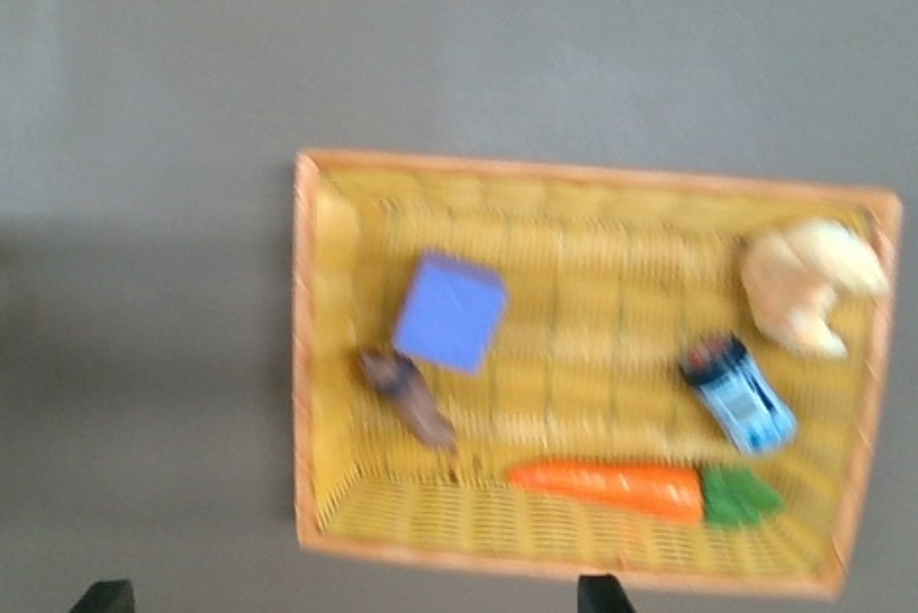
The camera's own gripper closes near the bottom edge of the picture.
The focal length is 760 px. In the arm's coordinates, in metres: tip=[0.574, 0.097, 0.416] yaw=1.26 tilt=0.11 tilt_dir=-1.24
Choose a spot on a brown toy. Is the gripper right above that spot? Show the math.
Brown toy: pixel (796, 267)
Spot straight below the gripper: (432, 309)
Error right in the picture: about 0.237 m
Error up in the picture: about 0.026 m
Picture right, in the arm's axes = (cos(yaw), sin(yaw)) = (cos(1.26), sin(1.26)) = (0.306, 0.952)
Picture up, in the arm's axes = (-sin(yaw), cos(yaw)) = (-0.952, 0.306)
Move = error right * picture right + error up * picture up = 0.237 * (0.306, 0.952) + 0.026 * (-0.952, 0.306) = (0.048, 0.234) m
Goal = tip + move = (0.574, 0.097) + (0.048, 0.234) = (0.622, 0.331) m
Distance to move = sqrt(0.048^2 + 0.234^2) = 0.239 m
Lined up (within 0.02 m)? 0.239 >= 0.02, so no
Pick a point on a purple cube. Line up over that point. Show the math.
Purple cube: pixel (454, 306)
Spot straight below the gripper: (432, 309)
Error right in the picture: about 0.014 m
Error up in the picture: about 0.002 m
Picture right, in the arm's axes = (cos(yaw), sin(yaw)) = (cos(1.26), sin(1.26)) = (0.306, 0.952)
Picture up, in the arm's axes = (-sin(yaw), cos(yaw)) = (-0.952, 0.306)
Move = error right * picture right + error up * picture up = 0.014 * (0.306, 0.952) + 0.002 * (-0.952, 0.306) = (0.002, 0.014) m
Goal = tip + move = (0.574, 0.097) + (0.002, 0.014) = (0.576, 0.111) m
Distance to move = sqrt(0.002^2 + 0.014^2) = 0.014 m
Lined up before the move (within 0.02 m)? 0.014 < 0.02, so yes
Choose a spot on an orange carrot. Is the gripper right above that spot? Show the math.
Orange carrot: pixel (666, 491)
Spot straight below the gripper: (432, 309)
Error right in the picture: about 0.169 m
Error up in the picture: about -0.142 m
Picture right, in the arm's axes = (cos(yaw), sin(yaw)) = (cos(1.26), sin(1.26)) = (0.306, 0.952)
Picture up, in the arm's axes = (-sin(yaw), cos(yaw)) = (-0.952, 0.306)
Move = error right * picture right + error up * picture up = 0.169 * (0.306, 0.952) + (-0.142) * (-0.952, 0.306) = (0.187, 0.117) m
Goal = tip + move = (0.574, 0.097) + (0.187, 0.117) = (0.761, 0.214) m
Distance to move = sqrt(0.187^2 + 0.117^2) = 0.221 m
Lined up (within 0.02 m)? 0.221 >= 0.02, so no
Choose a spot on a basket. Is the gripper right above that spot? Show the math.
Basket: pixel (613, 261)
Spot straight below the gripper: (432, 309)
Error right in the picture: about 0.129 m
Error up in the picture: about 0.025 m
Picture right, in the arm's axes = (cos(yaw), sin(yaw)) = (cos(1.26), sin(1.26)) = (0.306, 0.952)
Picture up, in the arm's axes = (-sin(yaw), cos(yaw)) = (-0.952, 0.306)
Move = error right * picture right + error up * picture up = 0.129 * (0.306, 0.952) + 0.025 * (-0.952, 0.306) = (0.016, 0.130) m
Goal = tip + move = (0.574, 0.097) + (0.016, 0.130) = (0.590, 0.227) m
Distance to move = sqrt(0.016^2 + 0.130^2) = 0.131 m
Lined up (within 0.02 m)? 0.131 >= 0.02, so no
